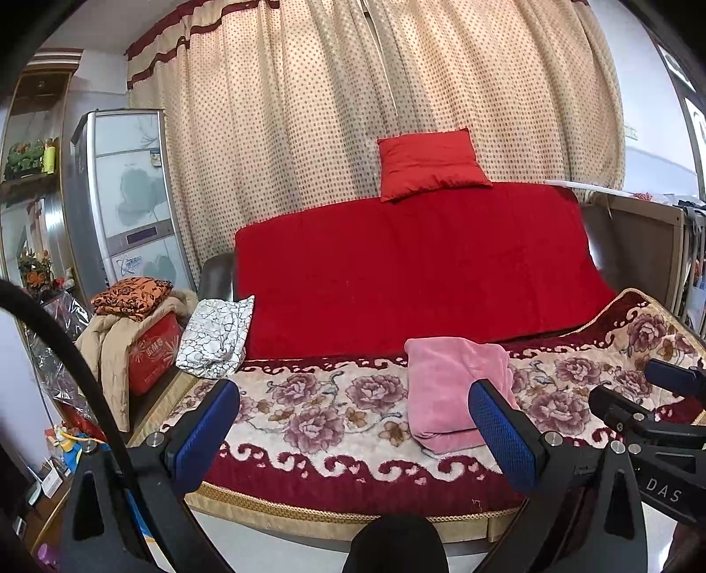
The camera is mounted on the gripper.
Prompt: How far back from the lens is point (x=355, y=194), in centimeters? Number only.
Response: 109.2

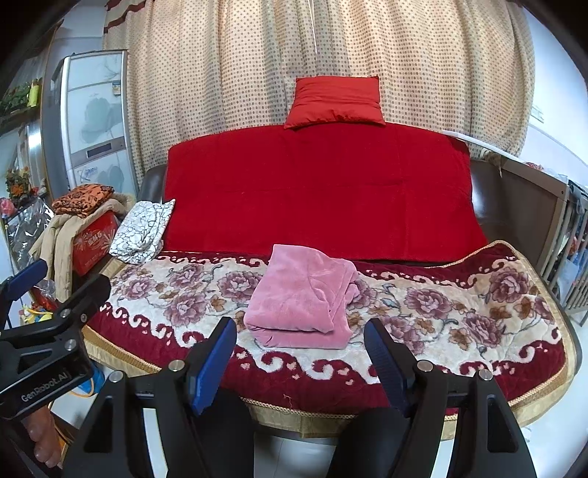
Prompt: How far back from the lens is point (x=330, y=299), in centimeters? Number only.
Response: 44.1

